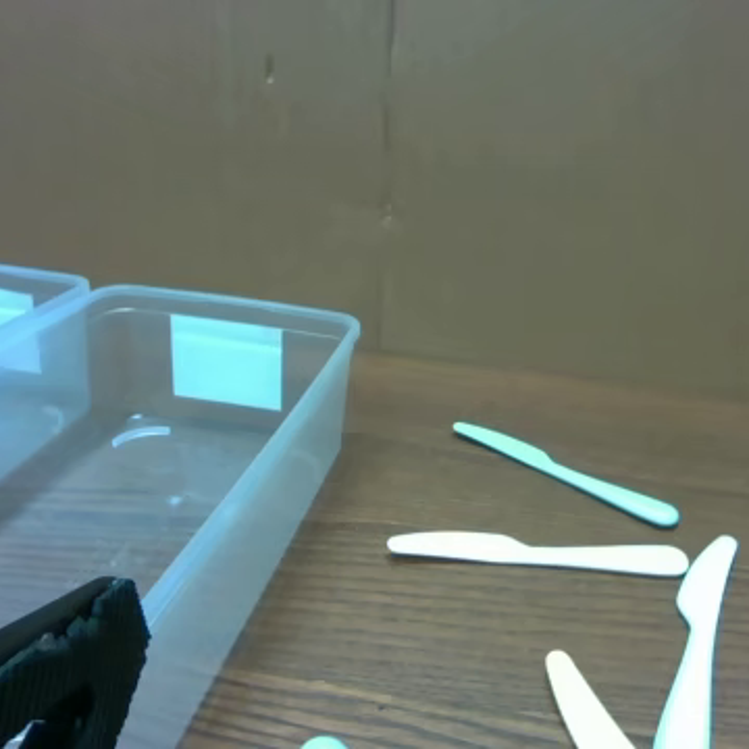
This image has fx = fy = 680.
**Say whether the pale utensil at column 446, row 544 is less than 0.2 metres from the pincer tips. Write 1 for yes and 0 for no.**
0

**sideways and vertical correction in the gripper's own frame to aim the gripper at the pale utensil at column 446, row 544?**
left: 0.005 metres, then down: 0.187 metres

